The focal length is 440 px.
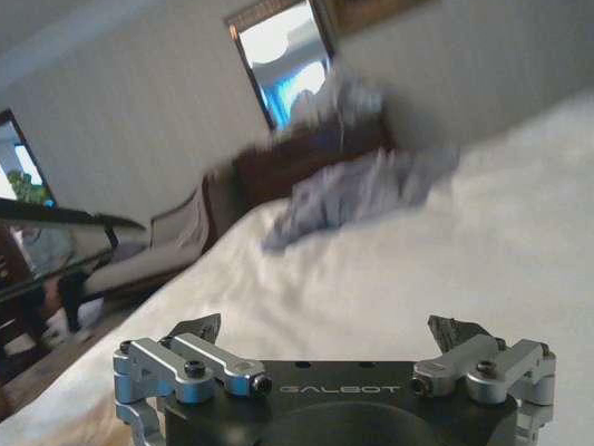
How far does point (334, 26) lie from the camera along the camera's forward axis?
331.2 centimetres

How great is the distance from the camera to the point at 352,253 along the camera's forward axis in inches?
32.35

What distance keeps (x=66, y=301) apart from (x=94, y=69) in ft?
6.676

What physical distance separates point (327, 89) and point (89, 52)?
89.06 inches

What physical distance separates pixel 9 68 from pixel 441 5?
3.866 meters

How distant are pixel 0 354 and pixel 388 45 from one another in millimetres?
3816

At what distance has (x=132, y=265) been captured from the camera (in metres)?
3.544

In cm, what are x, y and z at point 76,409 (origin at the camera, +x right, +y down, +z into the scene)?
(-31.9, 27.1, 63.0)

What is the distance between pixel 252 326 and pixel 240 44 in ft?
10.699

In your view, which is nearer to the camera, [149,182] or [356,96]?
[356,96]

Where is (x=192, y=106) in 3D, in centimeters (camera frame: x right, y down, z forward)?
(-90.2, -100.4, 376.2)

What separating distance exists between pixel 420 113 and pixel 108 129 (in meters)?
2.773

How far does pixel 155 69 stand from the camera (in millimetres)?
3747

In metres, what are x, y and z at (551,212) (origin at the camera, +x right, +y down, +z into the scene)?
(0.376, -0.016, 0.636)

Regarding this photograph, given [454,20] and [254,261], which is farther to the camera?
[454,20]

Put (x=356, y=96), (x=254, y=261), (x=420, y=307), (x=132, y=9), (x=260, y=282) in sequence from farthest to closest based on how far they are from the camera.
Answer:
(x=132, y=9) > (x=356, y=96) > (x=254, y=261) > (x=260, y=282) > (x=420, y=307)

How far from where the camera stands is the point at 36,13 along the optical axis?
135.11 inches

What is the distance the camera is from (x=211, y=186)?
3.152 m

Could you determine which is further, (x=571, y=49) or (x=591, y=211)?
(x=571, y=49)

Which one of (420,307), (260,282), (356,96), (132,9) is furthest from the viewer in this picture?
(132,9)

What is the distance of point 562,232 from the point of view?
566mm

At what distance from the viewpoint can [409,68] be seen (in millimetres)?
3275

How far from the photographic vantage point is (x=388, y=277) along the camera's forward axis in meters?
0.663
